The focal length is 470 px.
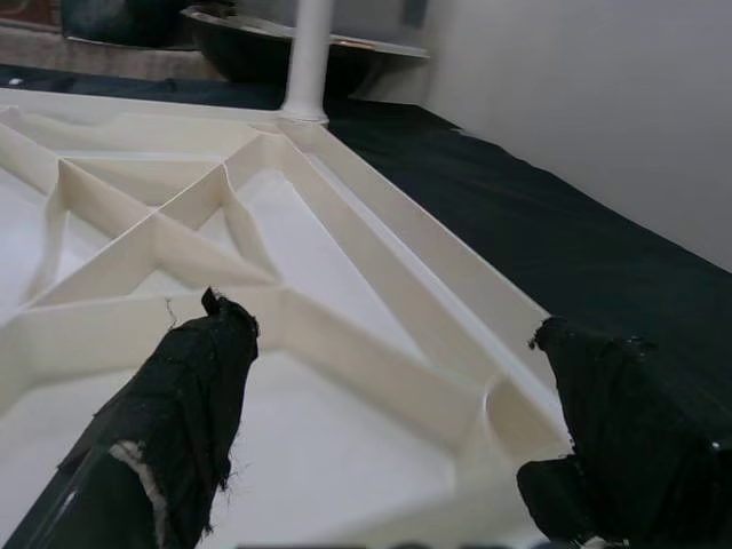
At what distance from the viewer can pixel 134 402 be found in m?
0.064

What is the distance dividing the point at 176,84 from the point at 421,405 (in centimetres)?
64.5

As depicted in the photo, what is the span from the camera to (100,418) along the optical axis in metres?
0.062

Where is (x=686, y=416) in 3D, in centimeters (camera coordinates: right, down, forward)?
(4.3, 1.9, 6.4)

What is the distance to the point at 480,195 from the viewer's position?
0.497 metres

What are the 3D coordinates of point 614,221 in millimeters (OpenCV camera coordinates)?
(266, -60, 515)

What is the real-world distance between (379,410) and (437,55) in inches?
29.68

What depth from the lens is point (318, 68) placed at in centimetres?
48.4

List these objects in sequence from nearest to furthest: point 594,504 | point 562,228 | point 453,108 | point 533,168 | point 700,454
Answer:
1. point 700,454
2. point 594,504
3. point 562,228
4. point 533,168
5. point 453,108

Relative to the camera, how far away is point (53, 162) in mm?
294

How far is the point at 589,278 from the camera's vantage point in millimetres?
371

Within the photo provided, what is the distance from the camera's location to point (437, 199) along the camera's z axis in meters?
0.450

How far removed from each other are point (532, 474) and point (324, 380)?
125 millimetres

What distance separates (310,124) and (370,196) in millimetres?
161

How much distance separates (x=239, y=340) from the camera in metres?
0.091

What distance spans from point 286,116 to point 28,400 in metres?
0.376

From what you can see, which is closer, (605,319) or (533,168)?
(605,319)

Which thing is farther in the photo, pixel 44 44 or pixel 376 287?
pixel 44 44

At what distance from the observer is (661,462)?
6.6cm

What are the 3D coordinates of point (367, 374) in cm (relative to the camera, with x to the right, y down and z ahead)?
(-0.2, 4.3, 20.3)

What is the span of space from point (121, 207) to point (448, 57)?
2.190 feet

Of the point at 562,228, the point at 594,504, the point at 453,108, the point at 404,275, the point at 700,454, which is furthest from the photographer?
the point at 453,108

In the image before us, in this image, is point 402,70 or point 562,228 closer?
point 562,228
